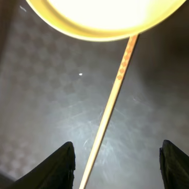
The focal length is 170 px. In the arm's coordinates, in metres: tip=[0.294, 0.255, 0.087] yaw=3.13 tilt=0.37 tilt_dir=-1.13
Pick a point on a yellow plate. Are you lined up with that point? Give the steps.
Yellow plate: pixel (101, 16)
Where the gripper would land: (129, 117)
Gap right in the image: about -0.030 m
Gap up in the image: about 0.106 m
Image right, in the arm's axes = (cos(yaw), sin(yaw)) = (cos(3.13), sin(3.13)) = (-1.000, 0.012)
Image up, in the arm's axes = (-sin(yaw), cos(yaw)) = (-0.012, -1.000)
Move = gap right * image right + gap up * image up = -0.030 * (-1.000, 0.012) + 0.106 * (-0.012, -1.000) = (0.029, -0.106) m
Target = tip + move = (0.294, 0.255) + (0.029, -0.106) = (0.323, 0.149) m
Distance to move = sqrt(0.029^2 + (-0.106)^2) = 0.110 m
Lined up (within 0.02 m)? 0.110 >= 0.02, so no
